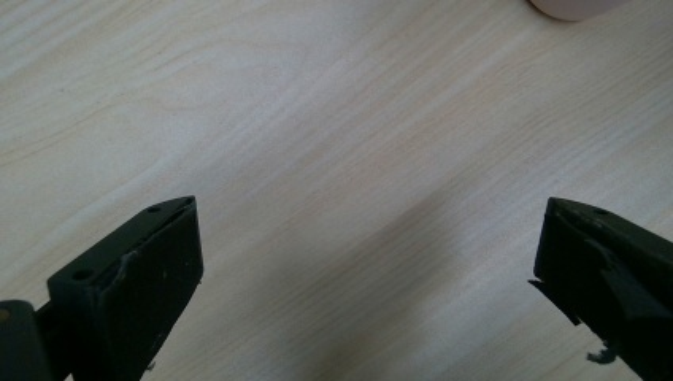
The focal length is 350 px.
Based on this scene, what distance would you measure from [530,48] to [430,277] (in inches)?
3.82

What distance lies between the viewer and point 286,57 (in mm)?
133

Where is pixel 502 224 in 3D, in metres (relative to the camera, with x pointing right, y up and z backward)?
(0.062, -0.013, -0.129)

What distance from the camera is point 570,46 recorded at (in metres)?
0.134

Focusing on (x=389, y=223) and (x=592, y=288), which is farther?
(x=389, y=223)

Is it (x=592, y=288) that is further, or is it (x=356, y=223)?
(x=356, y=223)

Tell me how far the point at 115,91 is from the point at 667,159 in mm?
213

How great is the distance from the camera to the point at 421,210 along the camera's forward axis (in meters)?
0.129

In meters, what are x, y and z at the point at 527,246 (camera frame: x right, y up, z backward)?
(0.072, -0.021, -0.128)

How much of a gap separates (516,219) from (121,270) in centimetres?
12.6

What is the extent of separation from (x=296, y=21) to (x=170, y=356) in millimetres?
135

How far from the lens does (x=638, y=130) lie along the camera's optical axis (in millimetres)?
132

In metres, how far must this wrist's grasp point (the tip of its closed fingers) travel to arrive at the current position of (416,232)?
0.027

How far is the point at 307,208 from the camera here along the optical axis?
0.423 ft

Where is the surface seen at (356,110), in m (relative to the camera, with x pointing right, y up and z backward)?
(0.008, 0.031, -0.132)

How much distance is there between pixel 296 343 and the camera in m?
0.125

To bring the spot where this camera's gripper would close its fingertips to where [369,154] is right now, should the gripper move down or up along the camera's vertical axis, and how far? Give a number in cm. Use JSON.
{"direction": "up", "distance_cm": 2.1}

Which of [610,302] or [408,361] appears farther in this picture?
[408,361]

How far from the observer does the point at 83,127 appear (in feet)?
0.429

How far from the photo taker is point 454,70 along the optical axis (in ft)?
0.437

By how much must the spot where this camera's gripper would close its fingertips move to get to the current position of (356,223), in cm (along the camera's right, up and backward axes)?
(-0.2, -0.5, -1.5)

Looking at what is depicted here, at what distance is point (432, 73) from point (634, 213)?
93 millimetres

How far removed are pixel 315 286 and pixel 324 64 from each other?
8.4 cm

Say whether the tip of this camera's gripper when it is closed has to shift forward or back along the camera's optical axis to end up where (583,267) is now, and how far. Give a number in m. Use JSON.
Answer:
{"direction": "back", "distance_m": 0.040}

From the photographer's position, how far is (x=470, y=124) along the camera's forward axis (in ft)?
0.432
